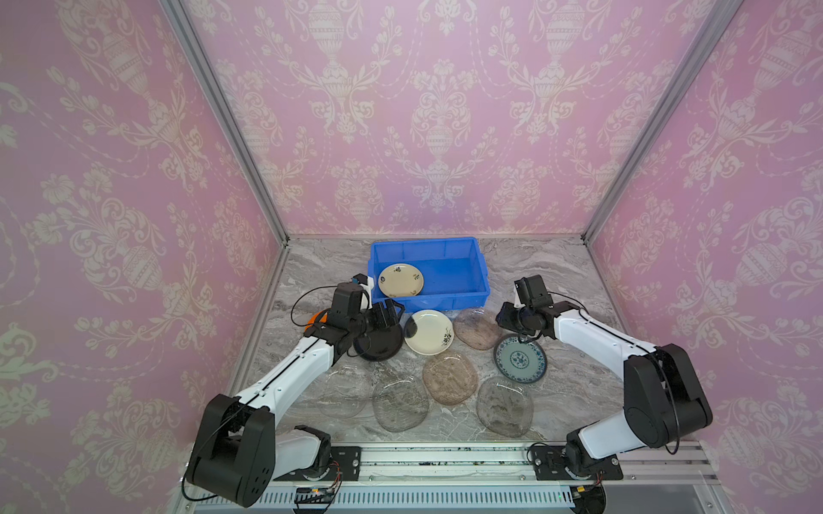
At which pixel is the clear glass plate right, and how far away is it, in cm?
(500, 399), 85.0 cm
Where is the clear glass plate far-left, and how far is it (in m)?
(346, 395), 0.861 m
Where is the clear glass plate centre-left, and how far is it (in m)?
(400, 404), 0.845 m
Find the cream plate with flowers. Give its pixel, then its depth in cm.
(427, 331), 97.7 cm
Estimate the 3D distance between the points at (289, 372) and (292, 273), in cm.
68.3
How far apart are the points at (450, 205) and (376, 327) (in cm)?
58.0
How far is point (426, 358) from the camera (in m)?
0.926
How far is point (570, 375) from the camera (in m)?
0.893
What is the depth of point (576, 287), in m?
1.089
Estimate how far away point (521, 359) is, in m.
0.918
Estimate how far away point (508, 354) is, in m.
0.928
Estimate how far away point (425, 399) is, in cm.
84.2
